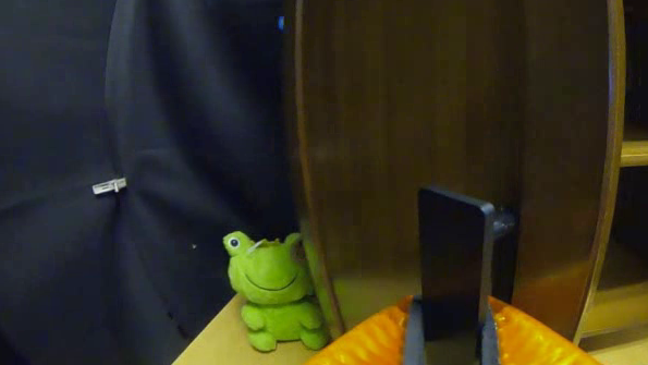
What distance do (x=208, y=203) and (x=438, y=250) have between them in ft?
2.826

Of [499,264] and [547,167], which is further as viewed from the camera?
[499,264]

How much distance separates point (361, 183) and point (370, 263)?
0.071 m

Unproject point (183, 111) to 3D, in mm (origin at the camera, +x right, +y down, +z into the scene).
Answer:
(-366, -179, 817)

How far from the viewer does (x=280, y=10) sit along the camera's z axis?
0.695m

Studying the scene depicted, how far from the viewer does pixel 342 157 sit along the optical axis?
25.9 cm

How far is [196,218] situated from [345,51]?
813 millimetres

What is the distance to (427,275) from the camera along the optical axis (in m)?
0.123

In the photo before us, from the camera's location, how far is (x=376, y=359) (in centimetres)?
9.6

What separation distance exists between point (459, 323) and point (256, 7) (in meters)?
0.805

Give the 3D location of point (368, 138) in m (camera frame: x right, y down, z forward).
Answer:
(0.028, -0.032, 0.221)

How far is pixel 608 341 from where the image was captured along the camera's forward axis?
363 millimetres

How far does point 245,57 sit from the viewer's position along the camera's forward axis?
2.457 ft

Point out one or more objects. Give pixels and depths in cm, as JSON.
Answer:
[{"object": "dark upright handle", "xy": [455, 260], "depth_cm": 10.7}, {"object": "green frog toy", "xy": [274, 289], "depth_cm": 51.7}]

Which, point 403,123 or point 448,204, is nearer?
point 448,204

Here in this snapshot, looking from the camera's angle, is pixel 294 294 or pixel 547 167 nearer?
pixel 547 167

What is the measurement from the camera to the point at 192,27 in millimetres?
745

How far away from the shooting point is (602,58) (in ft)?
0.248
